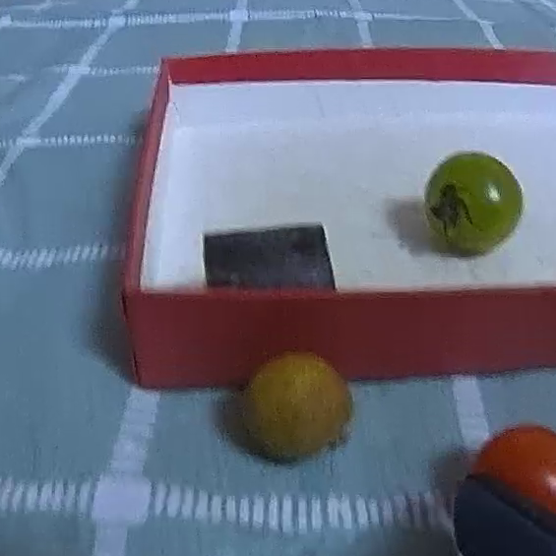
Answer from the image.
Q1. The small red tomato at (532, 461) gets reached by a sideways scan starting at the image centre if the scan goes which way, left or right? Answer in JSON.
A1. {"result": "right"}

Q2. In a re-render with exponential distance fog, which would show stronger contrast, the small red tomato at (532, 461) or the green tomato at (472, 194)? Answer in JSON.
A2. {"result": "the small red tomato"}

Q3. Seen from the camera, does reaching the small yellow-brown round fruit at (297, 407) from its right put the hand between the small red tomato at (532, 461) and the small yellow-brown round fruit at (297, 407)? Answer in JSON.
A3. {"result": "yes"}

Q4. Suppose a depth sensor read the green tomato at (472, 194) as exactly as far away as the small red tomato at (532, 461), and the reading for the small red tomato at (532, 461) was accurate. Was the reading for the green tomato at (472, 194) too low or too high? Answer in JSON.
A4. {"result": "too low"}

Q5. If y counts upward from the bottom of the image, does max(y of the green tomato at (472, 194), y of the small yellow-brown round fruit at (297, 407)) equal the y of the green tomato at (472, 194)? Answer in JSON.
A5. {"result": "yes"}

